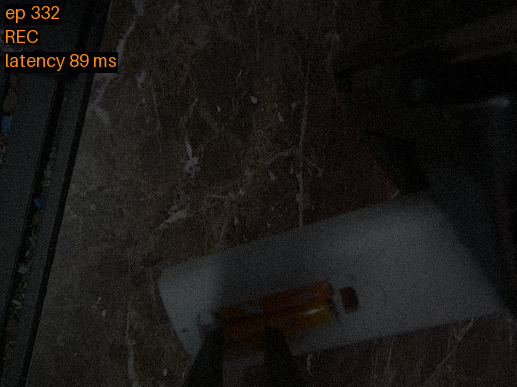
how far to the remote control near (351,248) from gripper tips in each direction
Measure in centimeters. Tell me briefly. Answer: 3.8 cm right, 3.6 cm up and 0.7 cm forward from the fingertips.
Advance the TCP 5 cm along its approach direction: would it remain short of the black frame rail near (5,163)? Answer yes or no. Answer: Yes
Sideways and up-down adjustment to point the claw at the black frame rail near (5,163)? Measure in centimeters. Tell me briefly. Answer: 16.4 cm left and 3.1 cm up.
